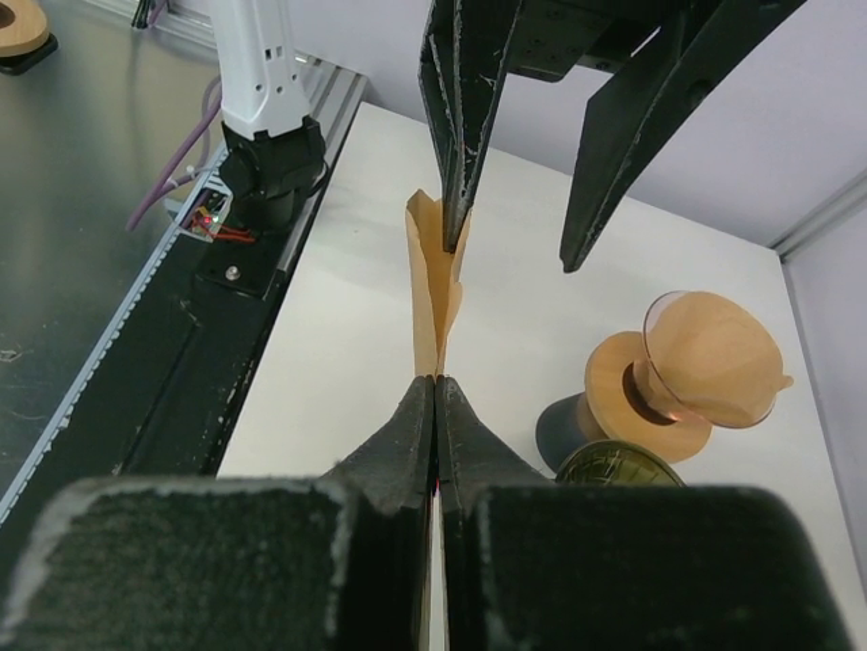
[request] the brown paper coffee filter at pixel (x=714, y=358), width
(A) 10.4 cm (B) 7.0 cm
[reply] (A) 10.4 cm
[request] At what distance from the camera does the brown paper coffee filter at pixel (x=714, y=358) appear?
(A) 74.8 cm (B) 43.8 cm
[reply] (B) 43.8 cm
